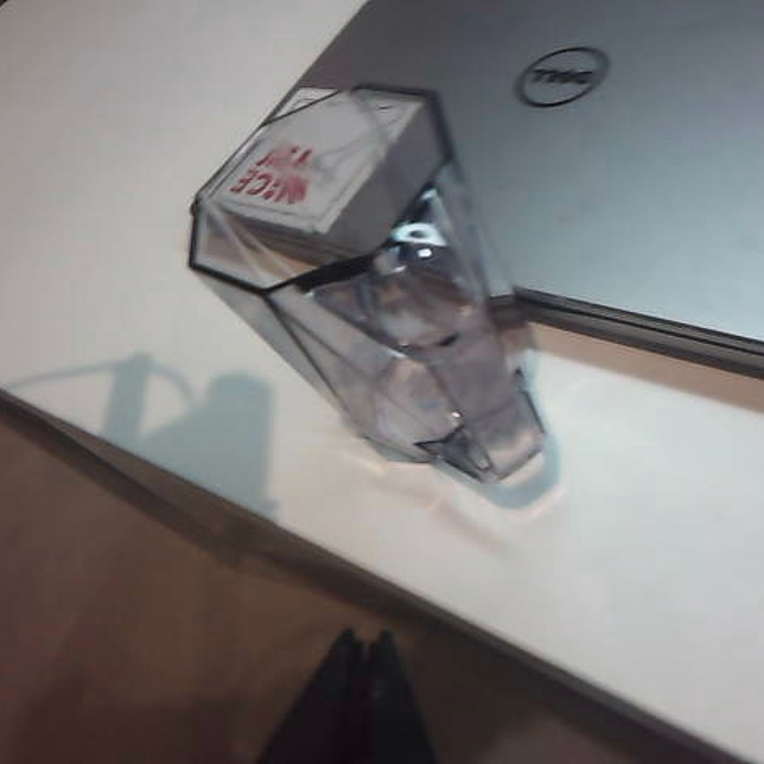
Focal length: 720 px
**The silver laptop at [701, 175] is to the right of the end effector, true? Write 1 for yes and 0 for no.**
1

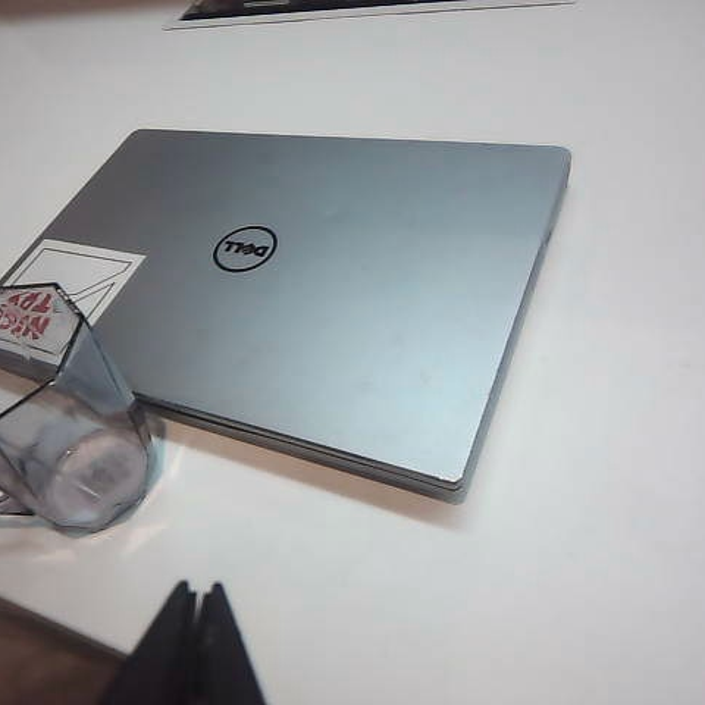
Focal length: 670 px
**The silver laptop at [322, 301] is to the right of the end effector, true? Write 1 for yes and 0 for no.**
1

